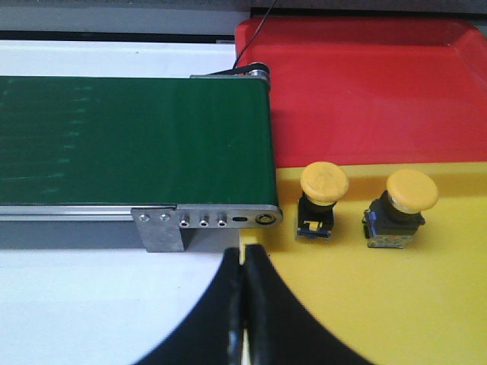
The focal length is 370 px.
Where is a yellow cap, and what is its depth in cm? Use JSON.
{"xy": [323, 180], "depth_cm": 28.7}
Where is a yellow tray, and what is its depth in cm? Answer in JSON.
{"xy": [408, 306], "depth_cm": 30.4}
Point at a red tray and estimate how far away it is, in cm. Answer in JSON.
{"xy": [369, 90], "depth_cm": 46.8}
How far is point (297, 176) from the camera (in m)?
0.349
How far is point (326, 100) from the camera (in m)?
0.456
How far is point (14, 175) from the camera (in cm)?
29.3
